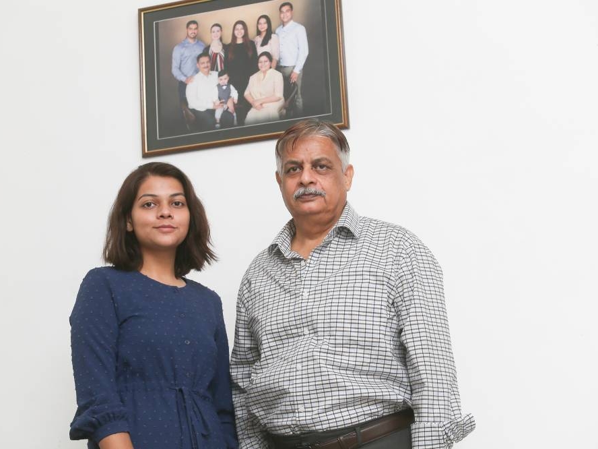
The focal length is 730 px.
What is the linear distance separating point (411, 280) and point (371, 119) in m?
0.93

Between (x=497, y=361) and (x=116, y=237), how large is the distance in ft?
4.02

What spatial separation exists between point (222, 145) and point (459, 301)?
3.24 ft

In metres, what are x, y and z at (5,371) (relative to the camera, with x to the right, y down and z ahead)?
(-1.08, 0.54, 2.67)

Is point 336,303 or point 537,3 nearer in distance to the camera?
point 336,303

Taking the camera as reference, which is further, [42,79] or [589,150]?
[42,79]

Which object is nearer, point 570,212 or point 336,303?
point 336,303

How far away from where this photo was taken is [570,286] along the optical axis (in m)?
2.27

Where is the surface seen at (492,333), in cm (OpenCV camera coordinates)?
(60, 34, 230)

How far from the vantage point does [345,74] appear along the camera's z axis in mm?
2550

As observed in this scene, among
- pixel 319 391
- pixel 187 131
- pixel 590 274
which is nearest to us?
pixel 319 391

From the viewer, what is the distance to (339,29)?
258 centimetres

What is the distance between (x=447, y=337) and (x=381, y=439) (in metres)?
0.28

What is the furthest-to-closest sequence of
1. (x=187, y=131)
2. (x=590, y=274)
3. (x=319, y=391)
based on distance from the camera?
(x=187, y=131) → (x=590, y=274) → (x=319, y=391)

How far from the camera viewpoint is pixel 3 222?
279cm

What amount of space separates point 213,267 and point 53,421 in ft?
2.61

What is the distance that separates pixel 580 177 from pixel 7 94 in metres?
2.15

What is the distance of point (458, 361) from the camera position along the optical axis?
2.31 metres

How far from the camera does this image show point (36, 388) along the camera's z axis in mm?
2631

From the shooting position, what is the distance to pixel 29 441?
2598 mm

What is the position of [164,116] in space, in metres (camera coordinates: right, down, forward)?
(-0.49, -0.40, 2.69)

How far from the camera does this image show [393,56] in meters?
2.55

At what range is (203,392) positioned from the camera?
181cm
